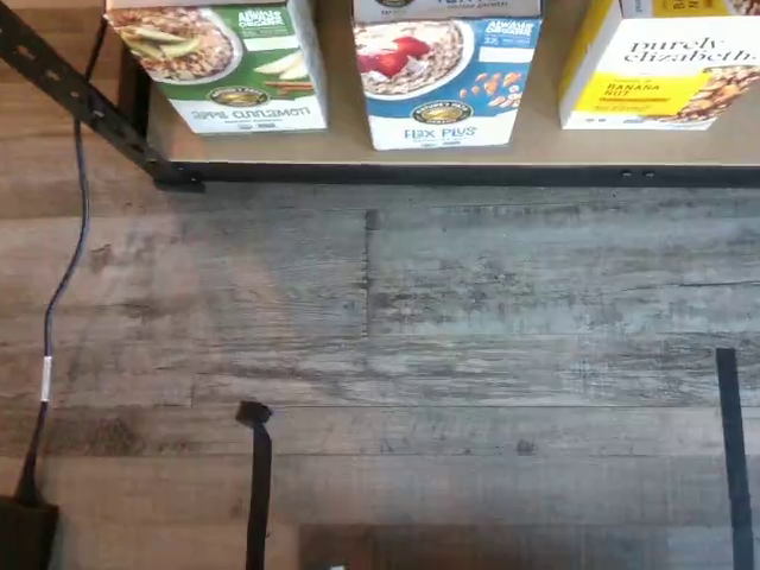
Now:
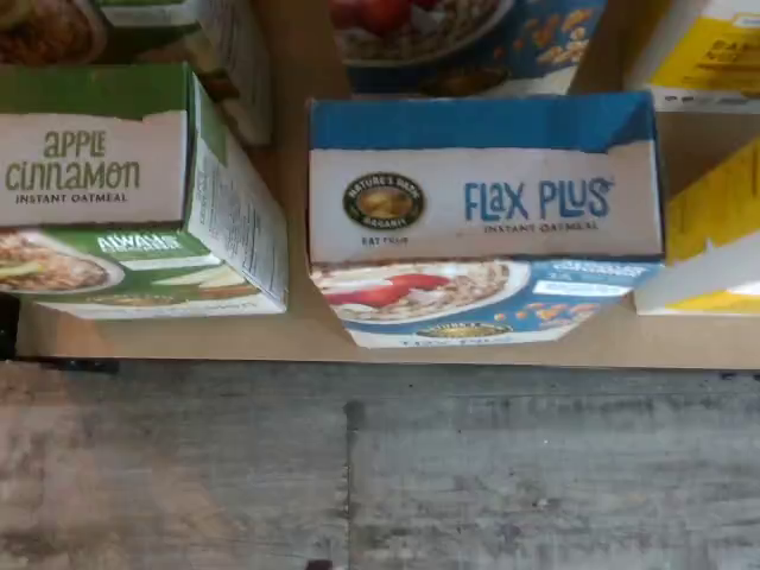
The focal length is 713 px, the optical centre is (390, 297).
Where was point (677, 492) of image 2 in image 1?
[595, 267]
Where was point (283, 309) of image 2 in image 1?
[325, 125]
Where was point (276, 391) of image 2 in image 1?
[315, 204]
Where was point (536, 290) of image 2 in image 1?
[480, 58]
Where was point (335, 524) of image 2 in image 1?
[357, 292]
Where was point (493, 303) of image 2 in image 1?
[457, 76]
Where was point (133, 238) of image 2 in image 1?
[258, 12]
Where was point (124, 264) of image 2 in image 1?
[245, 42]
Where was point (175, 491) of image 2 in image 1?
[245, 272]
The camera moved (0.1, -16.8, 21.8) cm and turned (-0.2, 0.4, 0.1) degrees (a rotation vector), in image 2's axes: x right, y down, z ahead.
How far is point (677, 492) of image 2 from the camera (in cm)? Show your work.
In image 1: (595, 267)
Lens distortion: small
With the camera's turn undone = (595, 267) rotated by (0.2, -0.4, -0.1) degrees = (590, 264)
Disparity in y = 264 − 492 = -228 px
Pixels from centre = 264 − 297 = -33 px
Depth = (focal length × move down − pixels from centre × move ahead) / disparity = (713 × (-16.8) − (-33) × 21.8) / (-228) = (-11978.4 − (-719.4)) / (-228) = -11259 / (-228) = 49.4 cm
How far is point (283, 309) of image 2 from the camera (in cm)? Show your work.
In image 1: (325, 125)
Lens distortion: small
With the camera's turn undone = (325, 125) rotated by (0.2, -0.4, -0.1) degrees = (320, 122)
Disparity in y = 122 − 309 = -187 px
Pixels from centre = 122 − 297 = -175 px
Depth = (focal length × move down − pixels from centre × move ahead) / disparity = (713 × (-16.8) − (-175) × 21.8) / (-187) = (-11978.4 − (-3815)) / (-187) = -8163.4 / (-187) = 43.7 cm
